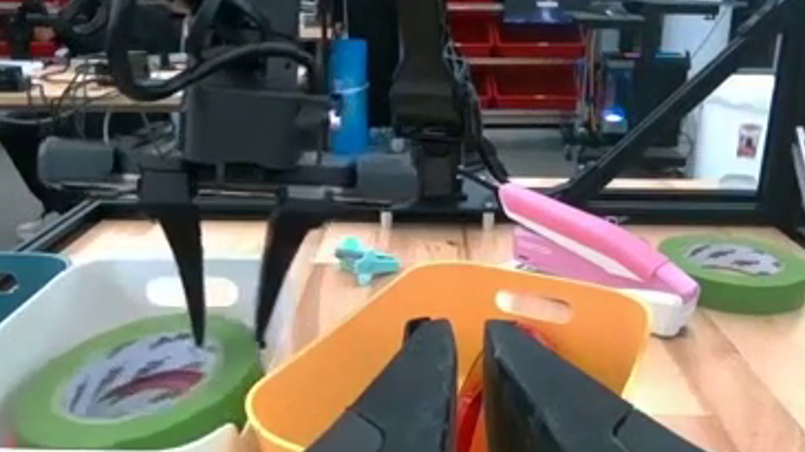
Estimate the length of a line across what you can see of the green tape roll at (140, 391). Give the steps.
Physical size ≈ 11.7 cm
Opposite edges: (12, 404), (259, 368)
Size in pixels = √((259 - 12)² + (404 - 368)²) = 250 px
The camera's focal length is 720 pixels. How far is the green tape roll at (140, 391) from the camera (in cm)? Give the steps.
Depth = focal length · physical size / size in pixels = 720 · 11.7 / 250 = 33.7 cm
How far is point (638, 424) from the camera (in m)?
0.071
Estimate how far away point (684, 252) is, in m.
0.636
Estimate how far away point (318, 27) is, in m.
4.159
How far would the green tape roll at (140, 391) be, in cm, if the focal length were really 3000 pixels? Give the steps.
Depth = focal length · physical size / size in pixels = 3000 · 11.7 / 250 = 140.4 cm
